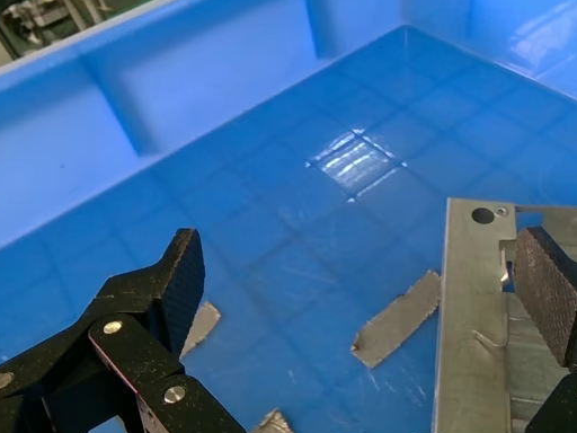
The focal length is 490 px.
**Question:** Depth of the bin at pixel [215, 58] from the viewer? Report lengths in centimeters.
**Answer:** About 25.5 cm.

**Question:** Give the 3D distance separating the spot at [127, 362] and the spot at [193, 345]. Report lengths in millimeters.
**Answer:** About 94 mm.

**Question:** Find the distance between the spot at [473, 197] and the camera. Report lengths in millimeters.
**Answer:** About 215 mm.

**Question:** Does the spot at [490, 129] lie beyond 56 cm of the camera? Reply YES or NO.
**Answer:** NO.

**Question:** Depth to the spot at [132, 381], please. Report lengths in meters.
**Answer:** About 0.093 m.

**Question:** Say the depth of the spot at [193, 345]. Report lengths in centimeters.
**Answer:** About 19.0 cm.

